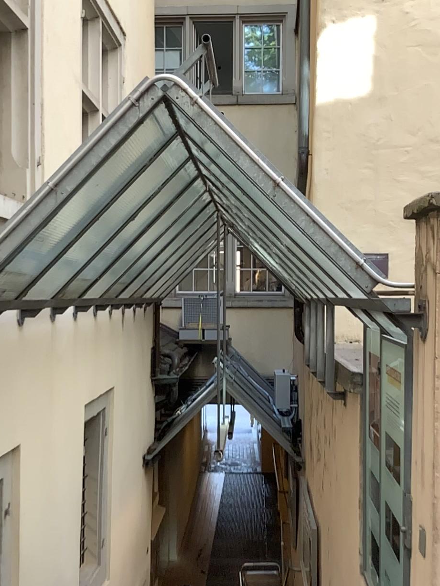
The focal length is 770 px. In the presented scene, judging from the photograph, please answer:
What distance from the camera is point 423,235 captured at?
7.99ft

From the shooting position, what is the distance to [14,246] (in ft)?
9.62

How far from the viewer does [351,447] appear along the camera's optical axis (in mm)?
4473

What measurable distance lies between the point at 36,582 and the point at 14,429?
1.22 metres

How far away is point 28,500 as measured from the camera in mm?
4456

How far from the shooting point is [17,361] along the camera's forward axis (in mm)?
4078

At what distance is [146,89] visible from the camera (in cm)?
284

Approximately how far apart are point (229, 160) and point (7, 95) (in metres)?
2.02

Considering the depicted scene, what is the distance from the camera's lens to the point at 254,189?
9.74 ft

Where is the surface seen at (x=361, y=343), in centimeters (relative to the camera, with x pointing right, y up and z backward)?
(81, -29, -437)

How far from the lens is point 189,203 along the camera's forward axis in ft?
14.5

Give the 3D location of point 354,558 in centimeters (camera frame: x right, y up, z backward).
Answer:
(75, -147, -422)

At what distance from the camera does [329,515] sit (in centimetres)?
490

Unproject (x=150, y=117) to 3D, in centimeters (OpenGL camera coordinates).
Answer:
(-27, 69, -307)
